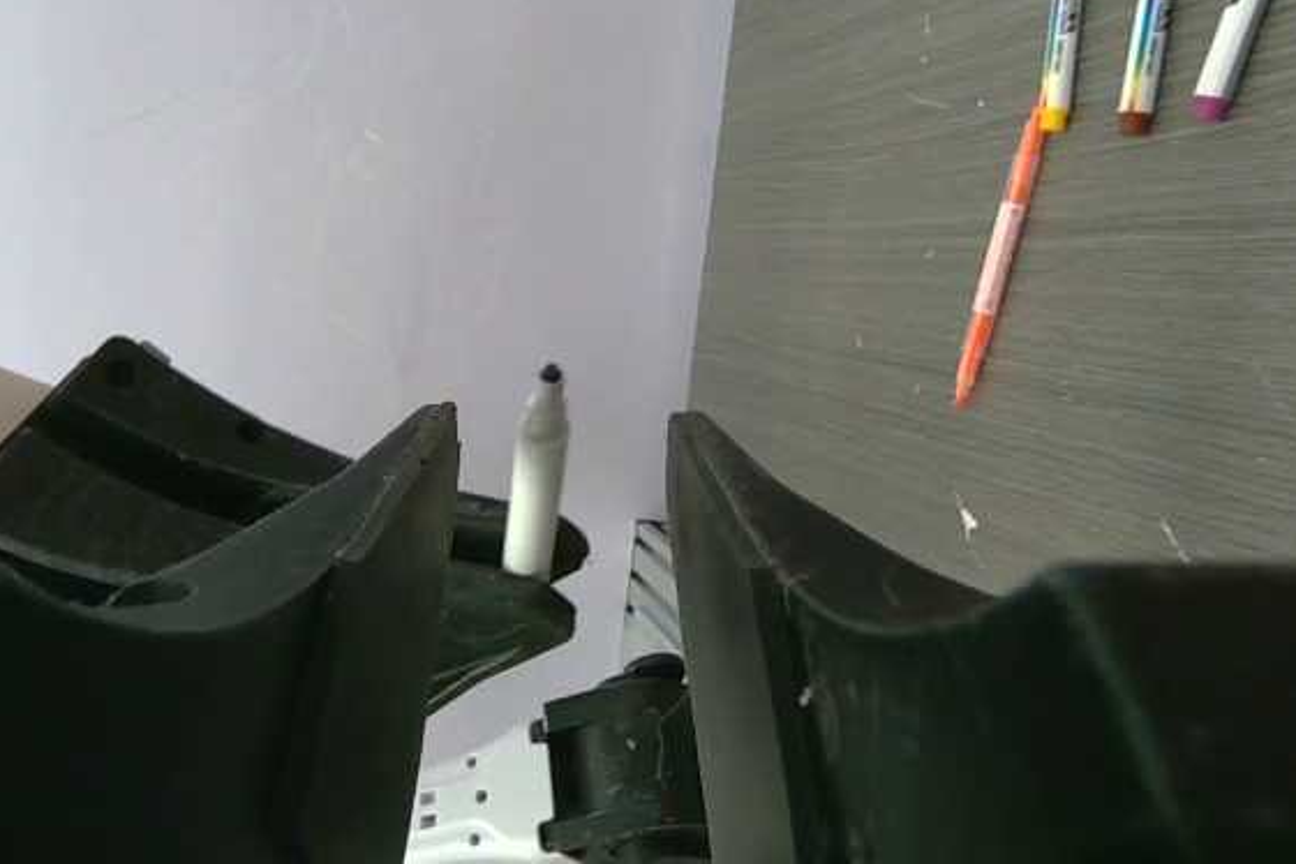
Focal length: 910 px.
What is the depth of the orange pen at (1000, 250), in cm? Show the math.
True size ≈ 13.4 cm
Endpoints: (957, 406), (1043, 101)
Apparent size = √((1043 - 957)² + (406 - 101)²) = 317 px
Distance from the camera = focal length · true size / apparent size = 910 · 13.4 / 317 = 38.5 cm
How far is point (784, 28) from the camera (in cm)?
61.2
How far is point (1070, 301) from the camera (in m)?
0.354
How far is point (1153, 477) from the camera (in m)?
0.312
